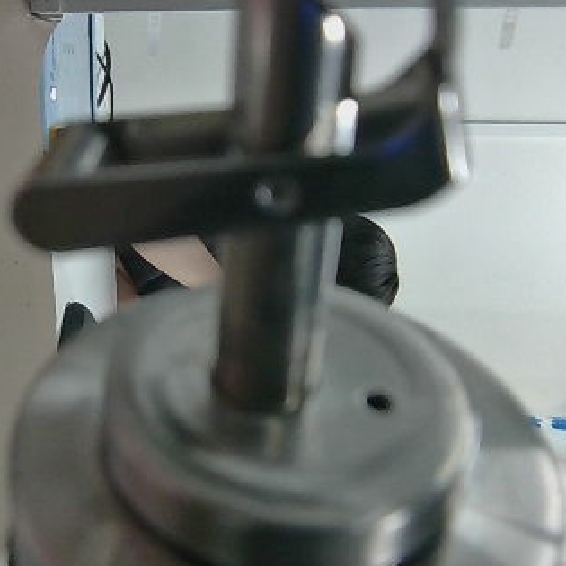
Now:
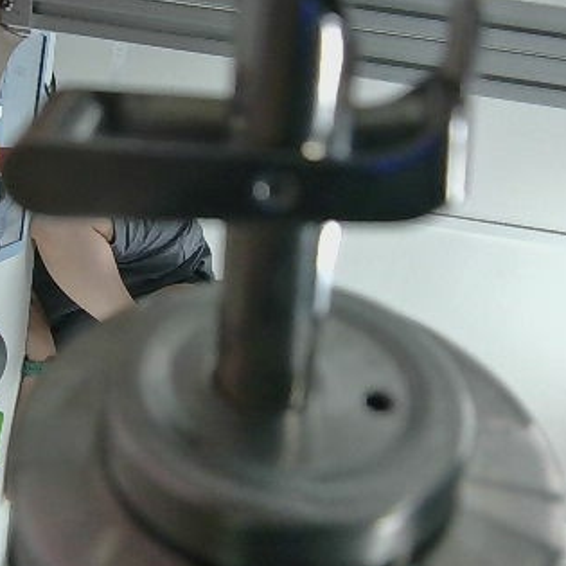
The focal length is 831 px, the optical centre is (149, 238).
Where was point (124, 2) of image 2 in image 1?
out of view
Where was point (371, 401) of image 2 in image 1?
moved
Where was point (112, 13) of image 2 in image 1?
out of view
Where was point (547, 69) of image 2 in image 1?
out of view
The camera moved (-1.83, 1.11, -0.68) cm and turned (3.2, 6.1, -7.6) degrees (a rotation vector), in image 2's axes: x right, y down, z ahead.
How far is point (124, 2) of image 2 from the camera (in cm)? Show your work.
Match in image 1: out of view, so can't triangulate
Estimated depth ≈ 53.2 cm
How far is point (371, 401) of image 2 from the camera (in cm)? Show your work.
Match in image 1: it moved, so can't triangulate
Estimated depth ≈ 13.4 cm
